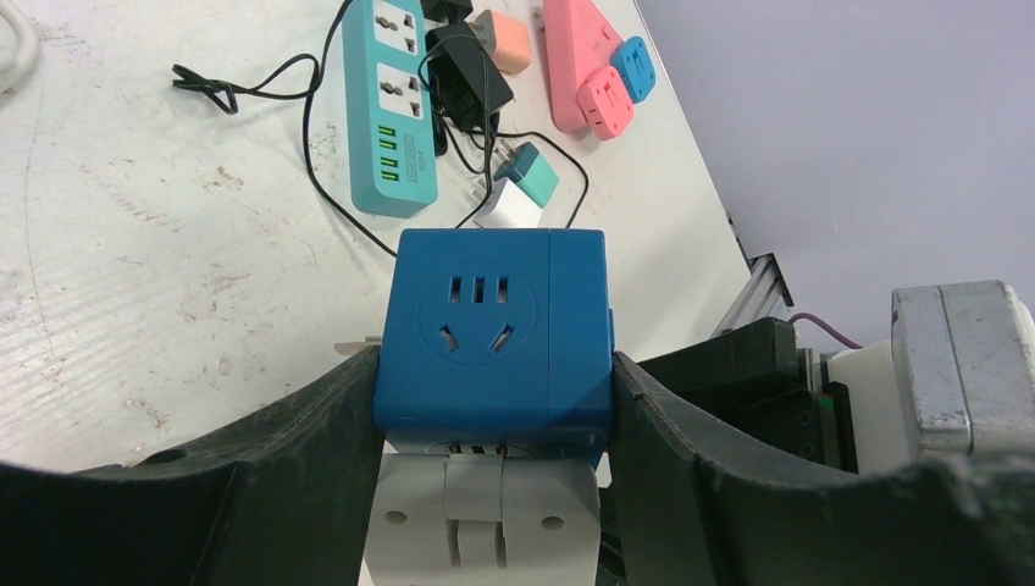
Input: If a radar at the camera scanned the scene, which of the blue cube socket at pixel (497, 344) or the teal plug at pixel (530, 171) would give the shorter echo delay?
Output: The blue cube socket
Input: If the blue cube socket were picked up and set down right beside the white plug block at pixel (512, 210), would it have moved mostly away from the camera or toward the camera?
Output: Away from the camera
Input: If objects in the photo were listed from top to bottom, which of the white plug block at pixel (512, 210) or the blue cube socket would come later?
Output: The blue cube socket
